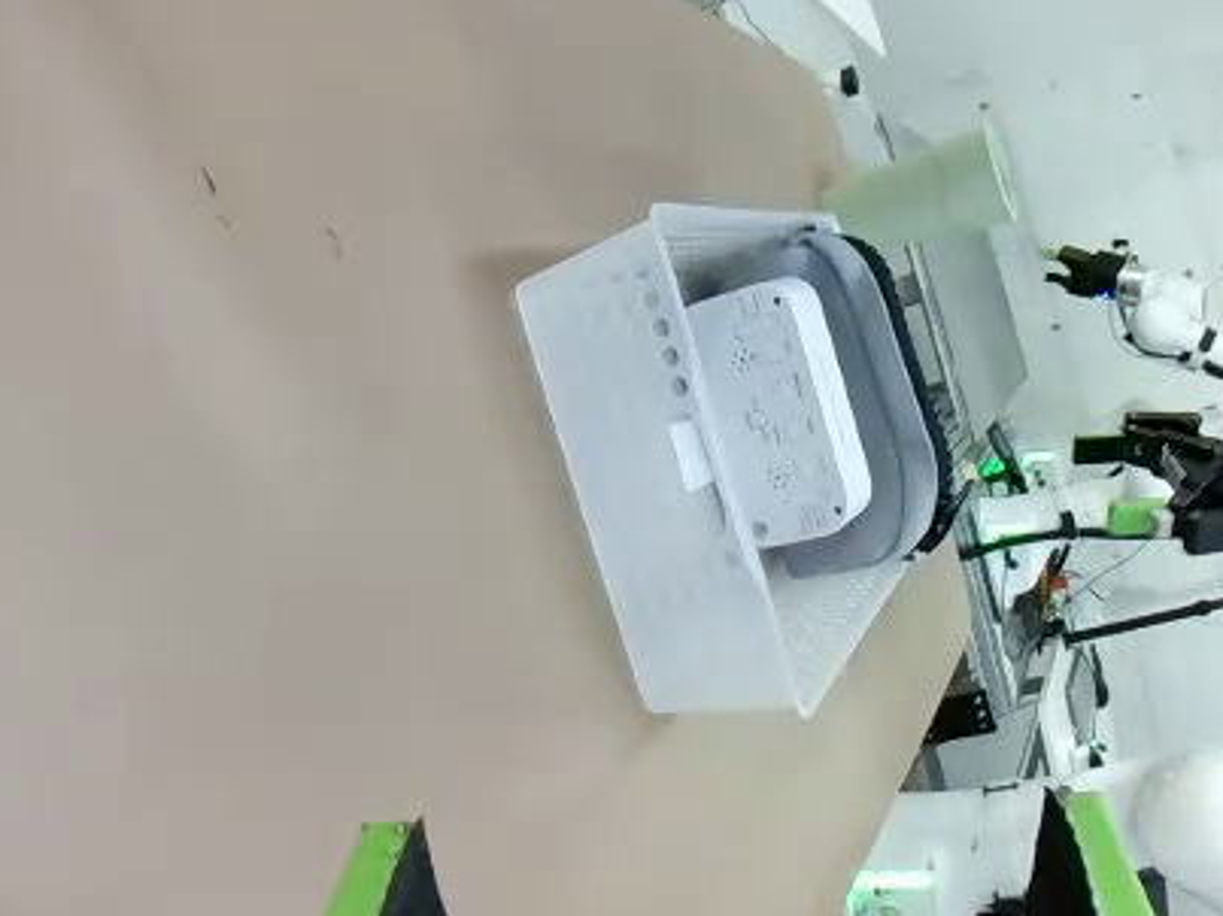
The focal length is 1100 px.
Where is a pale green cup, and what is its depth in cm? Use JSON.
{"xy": [927, 195], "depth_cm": 87.6}
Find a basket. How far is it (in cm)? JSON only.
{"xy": [626, 404], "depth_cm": 43.7}
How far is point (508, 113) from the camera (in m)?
0.48
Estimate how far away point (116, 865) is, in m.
0.23
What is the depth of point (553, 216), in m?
0.49
